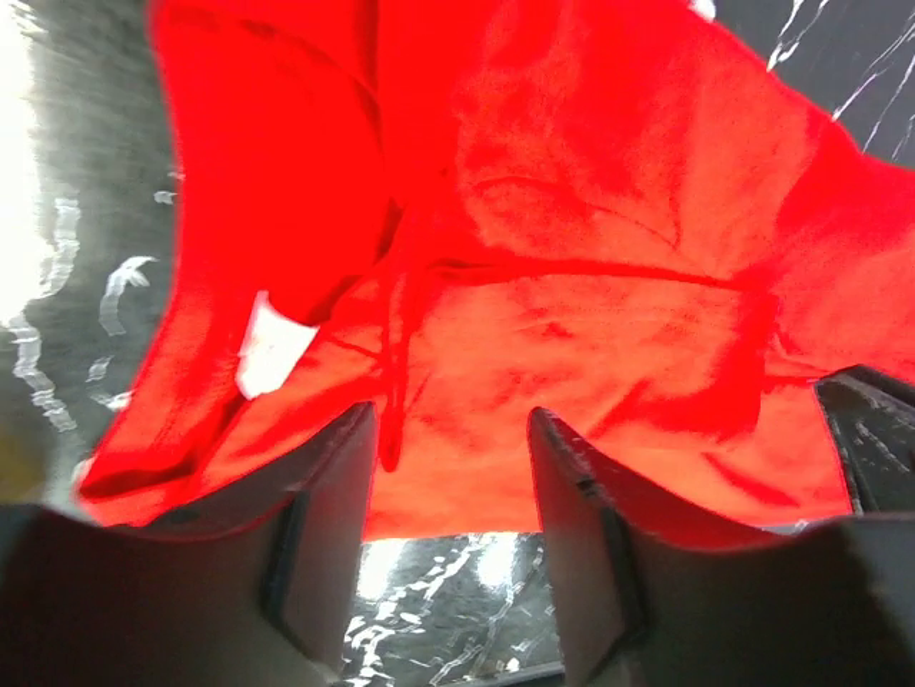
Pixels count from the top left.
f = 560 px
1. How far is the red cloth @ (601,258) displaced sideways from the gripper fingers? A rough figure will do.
Probably 5 cm right.
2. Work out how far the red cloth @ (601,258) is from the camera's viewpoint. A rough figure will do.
I'd estimate 21 cm.
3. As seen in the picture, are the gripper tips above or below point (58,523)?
In the picture, the gripper tips are above point (58,523).
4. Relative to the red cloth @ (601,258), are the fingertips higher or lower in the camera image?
In the camera image, the fingertips appear lower than the red cloth @ (601,258).
